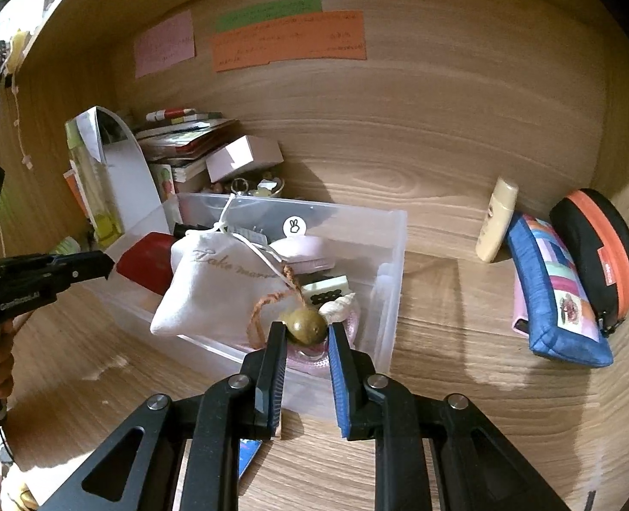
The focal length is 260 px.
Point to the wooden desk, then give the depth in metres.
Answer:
(459, 323), 0.214 metres

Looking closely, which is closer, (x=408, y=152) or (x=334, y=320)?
(x=334, y=320)

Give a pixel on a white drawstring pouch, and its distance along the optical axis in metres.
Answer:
[219, 278], 0.142 metres

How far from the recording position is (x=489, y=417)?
0.14 metres

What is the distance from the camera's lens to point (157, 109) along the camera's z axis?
346 mm

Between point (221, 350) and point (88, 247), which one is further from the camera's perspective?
point (88, 247)

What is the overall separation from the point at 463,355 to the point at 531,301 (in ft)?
0.25

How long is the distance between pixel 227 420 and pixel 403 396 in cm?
5.1

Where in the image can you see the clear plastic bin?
[387, 255]

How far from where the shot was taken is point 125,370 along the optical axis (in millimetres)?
178

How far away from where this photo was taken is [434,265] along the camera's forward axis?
0.912ft

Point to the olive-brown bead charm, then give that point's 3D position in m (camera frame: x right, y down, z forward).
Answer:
(306, 327), at (-0.004, 0.031, 0.112)

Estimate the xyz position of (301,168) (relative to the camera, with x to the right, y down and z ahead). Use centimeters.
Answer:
(-1.7, -11.8, 34.5)

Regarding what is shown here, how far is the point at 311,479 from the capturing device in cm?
12.2

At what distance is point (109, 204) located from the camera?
33.0 cm

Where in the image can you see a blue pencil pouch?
[558, 307]

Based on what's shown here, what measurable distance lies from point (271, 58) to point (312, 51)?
5.4 centimetres

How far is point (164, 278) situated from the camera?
0.557 ft

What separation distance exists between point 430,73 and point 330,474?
0.37 m

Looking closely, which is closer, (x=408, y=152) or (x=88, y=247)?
(x=408, y=152)

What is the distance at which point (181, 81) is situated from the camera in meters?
0.31

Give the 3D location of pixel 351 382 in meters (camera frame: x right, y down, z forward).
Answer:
(0.012, 0.040, 0.077)

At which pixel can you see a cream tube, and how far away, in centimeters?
(496, 220), 24.3 centimeters
